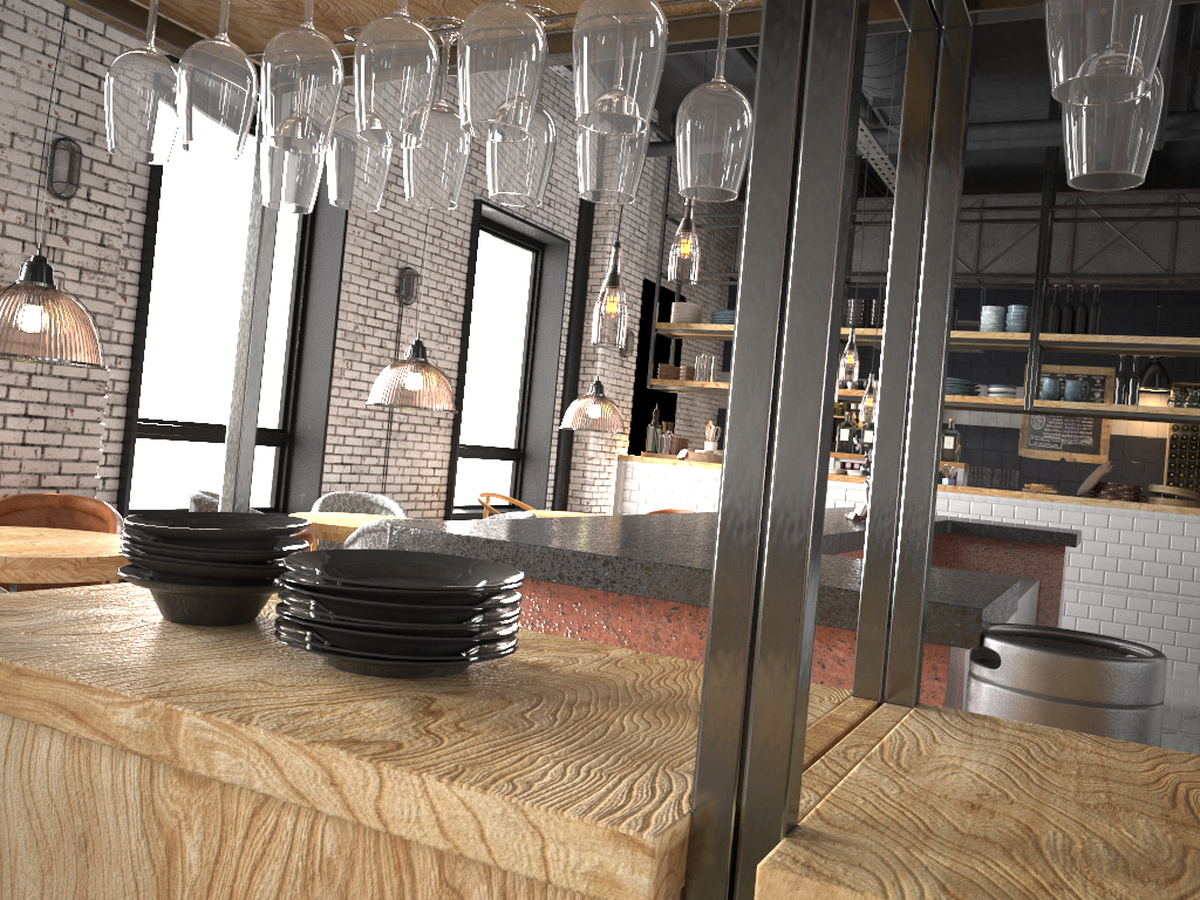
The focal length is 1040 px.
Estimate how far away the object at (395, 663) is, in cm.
133.1
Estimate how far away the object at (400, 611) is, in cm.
133.2
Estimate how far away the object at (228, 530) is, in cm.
150.8
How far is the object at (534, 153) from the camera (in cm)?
149.0
